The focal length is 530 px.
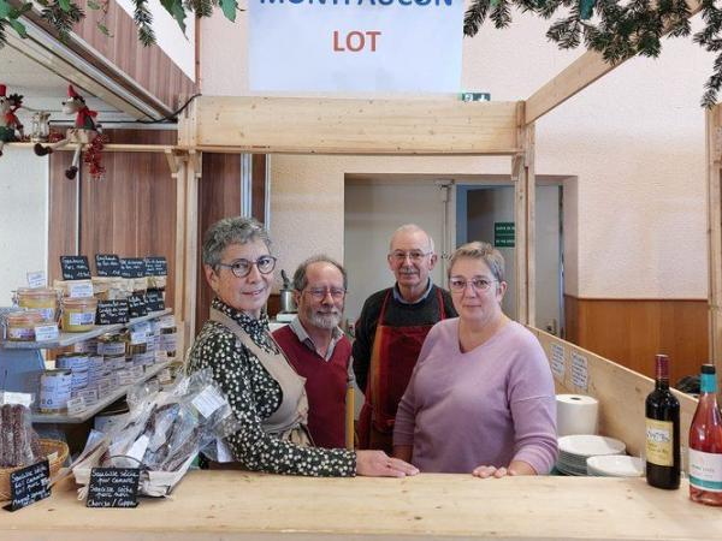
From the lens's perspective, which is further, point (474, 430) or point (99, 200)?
point (99, 200)

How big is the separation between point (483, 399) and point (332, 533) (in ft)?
2.36

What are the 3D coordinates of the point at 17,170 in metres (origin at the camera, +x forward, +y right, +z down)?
(4.08, -2.67, -0.78)

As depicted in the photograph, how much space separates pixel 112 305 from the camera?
232 centimetres

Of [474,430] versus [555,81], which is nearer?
[474,430]

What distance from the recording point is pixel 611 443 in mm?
1956

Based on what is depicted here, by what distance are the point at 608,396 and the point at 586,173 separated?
119 inches

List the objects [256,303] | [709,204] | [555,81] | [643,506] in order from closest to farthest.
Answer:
[643,506] → [256,303] → [555,81] → [709,204]

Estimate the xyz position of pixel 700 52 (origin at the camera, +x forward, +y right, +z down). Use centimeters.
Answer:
(465, 296, -190)

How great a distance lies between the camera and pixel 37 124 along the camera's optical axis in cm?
334

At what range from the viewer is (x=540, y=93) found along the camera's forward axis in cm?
284

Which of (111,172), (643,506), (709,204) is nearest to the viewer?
(643,506)

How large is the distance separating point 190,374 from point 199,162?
2.31 m

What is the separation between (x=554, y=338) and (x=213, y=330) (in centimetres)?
213

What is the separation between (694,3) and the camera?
4.65ft

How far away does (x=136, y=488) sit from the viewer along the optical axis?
3.29 ft

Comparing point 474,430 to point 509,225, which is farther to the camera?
point 509,225

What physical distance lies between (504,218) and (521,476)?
3.88 metres

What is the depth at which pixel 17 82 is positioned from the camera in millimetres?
3409

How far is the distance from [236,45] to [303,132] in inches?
81.8

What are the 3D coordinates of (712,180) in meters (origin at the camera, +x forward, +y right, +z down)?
(3.33, 2.19, -0.56)

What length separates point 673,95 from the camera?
468 cm

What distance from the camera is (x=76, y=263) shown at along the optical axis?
2.21 meters
